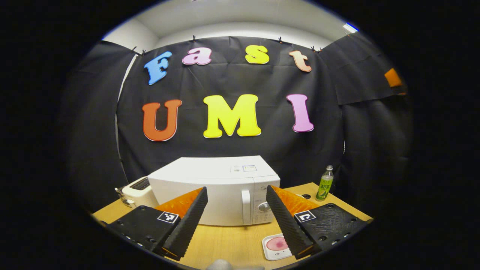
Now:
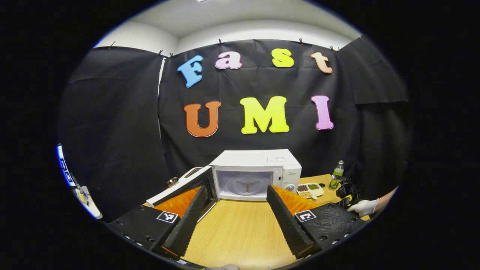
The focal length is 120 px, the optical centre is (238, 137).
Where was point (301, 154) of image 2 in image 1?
[276, 161]
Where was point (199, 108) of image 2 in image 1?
[157, 108]
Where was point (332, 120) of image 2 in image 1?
[312, 122]
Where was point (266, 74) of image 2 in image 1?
[237, 71]
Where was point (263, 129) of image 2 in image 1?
[229, 133]
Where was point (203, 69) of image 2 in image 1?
[169, 65]
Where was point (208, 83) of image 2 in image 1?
[171, 80]
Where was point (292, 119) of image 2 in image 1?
[264, 120]
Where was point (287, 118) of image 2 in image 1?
[258, 119]
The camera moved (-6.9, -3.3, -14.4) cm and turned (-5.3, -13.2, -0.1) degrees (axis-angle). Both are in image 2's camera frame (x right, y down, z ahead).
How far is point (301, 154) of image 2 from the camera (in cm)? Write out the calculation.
In image 1: (276, 161)
Lens distortion: too large to triangulate
Depth by eye: about 78.6 cm
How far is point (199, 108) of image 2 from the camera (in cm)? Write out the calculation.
In image 1: (157, 108)
Lens distortion: too large to triangulate
Depth by eye: about 85.6 cm
